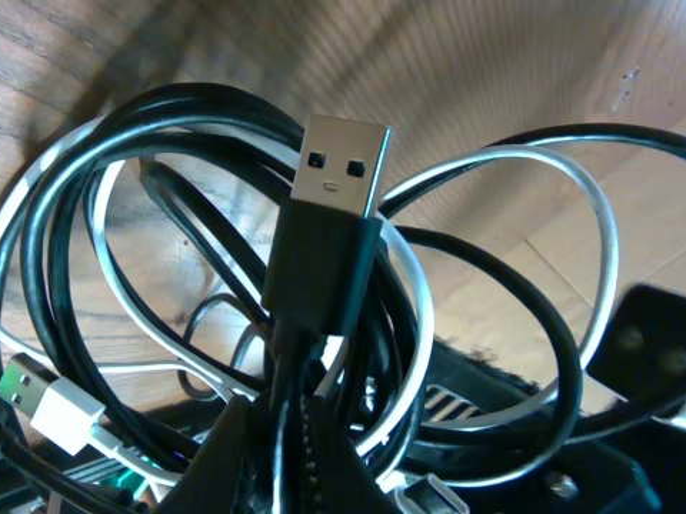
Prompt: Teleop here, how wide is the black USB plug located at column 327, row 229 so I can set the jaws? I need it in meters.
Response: Close to 0.020m.

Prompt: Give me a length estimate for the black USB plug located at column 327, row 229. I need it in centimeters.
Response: About 4.0cm, I think.

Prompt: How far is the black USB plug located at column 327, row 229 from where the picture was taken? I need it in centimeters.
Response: Roughly 8.9cm.

